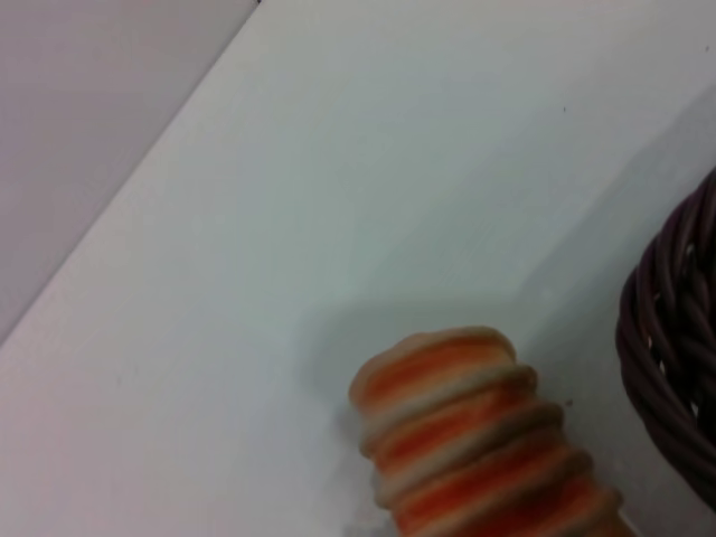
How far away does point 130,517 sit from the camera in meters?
0.241

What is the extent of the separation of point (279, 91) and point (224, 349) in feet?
0.361

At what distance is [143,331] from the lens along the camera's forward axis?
266 mm

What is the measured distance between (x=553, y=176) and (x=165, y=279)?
15.2 centimetres

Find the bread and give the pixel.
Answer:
(477, 431)

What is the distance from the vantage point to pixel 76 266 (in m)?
0.287

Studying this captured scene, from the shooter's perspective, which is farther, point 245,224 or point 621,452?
point 245,224

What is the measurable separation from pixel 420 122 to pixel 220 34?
10.4 centimetres

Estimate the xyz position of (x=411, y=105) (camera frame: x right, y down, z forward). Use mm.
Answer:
(23, -64, 261)

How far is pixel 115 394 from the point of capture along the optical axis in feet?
0.854

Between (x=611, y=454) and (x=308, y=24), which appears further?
(x=308, y=24)

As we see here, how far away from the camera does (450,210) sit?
241 mm

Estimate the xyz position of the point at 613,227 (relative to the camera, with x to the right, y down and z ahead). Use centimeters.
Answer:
(8.5, -1.4, 22.2)

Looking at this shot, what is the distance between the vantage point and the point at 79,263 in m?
0.287

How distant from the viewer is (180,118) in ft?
0.972

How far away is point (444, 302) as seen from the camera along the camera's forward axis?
231mm

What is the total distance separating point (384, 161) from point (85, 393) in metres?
0.145
